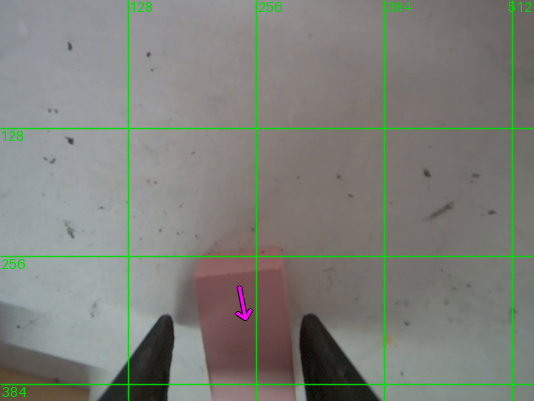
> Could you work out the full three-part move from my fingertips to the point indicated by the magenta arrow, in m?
right by 0.004 m, up by 0.012 m and back by 0.004 m
